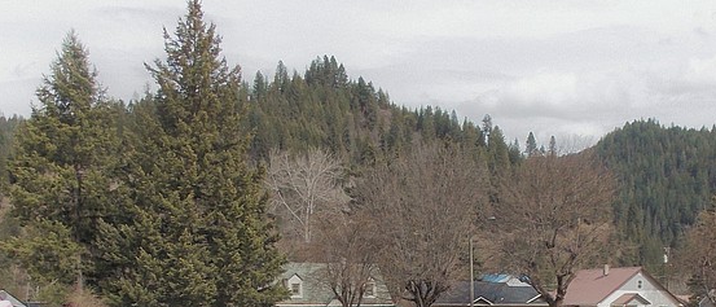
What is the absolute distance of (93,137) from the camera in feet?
165

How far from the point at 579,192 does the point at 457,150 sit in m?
14.5

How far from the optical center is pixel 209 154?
50.2 m

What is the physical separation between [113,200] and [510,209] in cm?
2698

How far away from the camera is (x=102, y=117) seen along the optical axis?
5193 cm

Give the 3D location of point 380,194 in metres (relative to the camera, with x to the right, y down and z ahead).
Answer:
(1.57, 2.89, 60.85)

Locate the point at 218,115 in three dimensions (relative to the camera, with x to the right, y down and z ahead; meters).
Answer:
(-7.94, -2.12, 51.73)

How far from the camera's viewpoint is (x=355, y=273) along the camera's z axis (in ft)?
198

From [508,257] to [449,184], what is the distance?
22.0 feet

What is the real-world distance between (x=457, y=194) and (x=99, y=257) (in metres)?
23.5

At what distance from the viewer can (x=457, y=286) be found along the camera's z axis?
2937 inches

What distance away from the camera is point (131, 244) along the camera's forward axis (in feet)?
161

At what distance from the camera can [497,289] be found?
7573 centimetres

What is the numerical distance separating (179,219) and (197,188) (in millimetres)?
2161

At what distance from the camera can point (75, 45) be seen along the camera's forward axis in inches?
2012

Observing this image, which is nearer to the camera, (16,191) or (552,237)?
(16,191)

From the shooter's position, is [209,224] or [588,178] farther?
[588,178]

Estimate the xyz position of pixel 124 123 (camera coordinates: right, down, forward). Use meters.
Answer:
(-17.48, -2.18, 68.77)

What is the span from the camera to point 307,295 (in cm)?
7609

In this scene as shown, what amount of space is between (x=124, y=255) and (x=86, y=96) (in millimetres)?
9178
